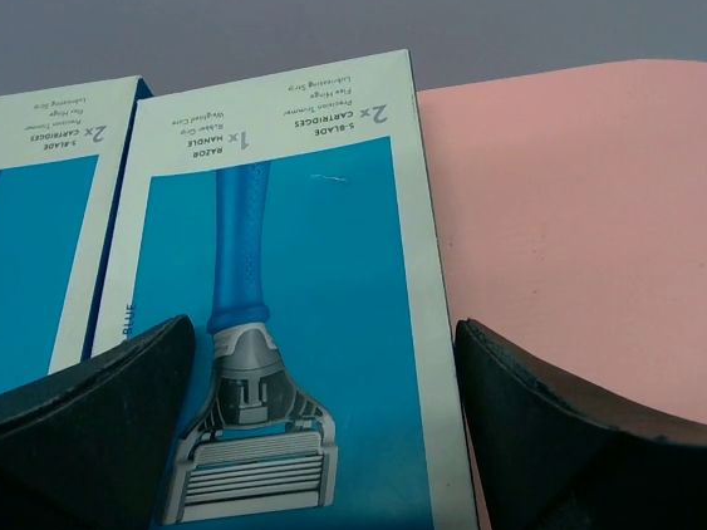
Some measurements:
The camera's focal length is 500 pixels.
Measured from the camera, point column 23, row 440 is 3 inches away.
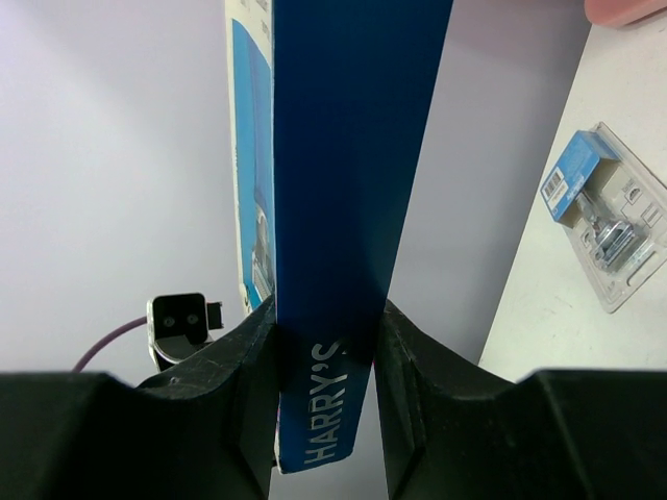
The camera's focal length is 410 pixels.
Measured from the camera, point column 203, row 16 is 21 inches away.
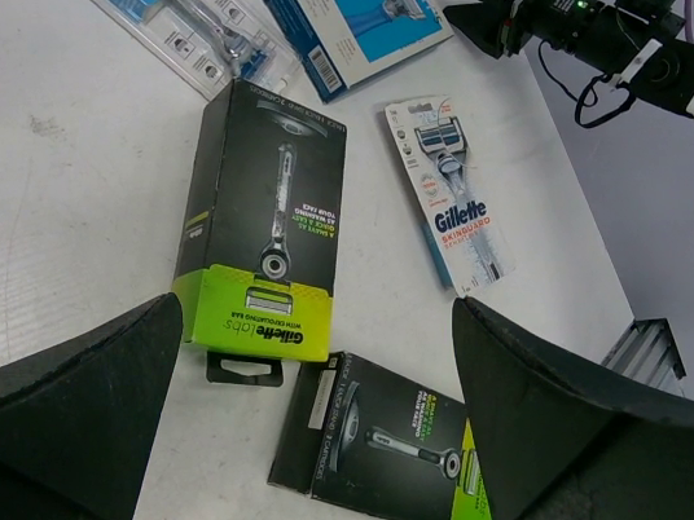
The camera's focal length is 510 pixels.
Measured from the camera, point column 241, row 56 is 16 inches away.
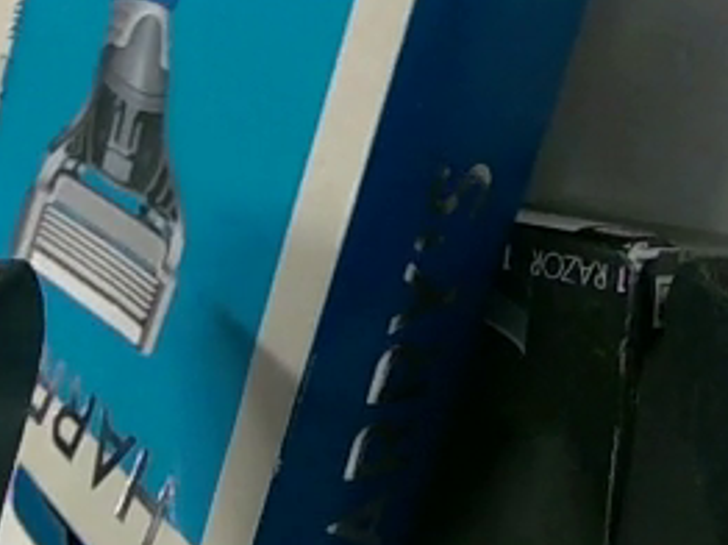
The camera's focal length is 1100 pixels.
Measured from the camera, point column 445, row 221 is 6 inches away.
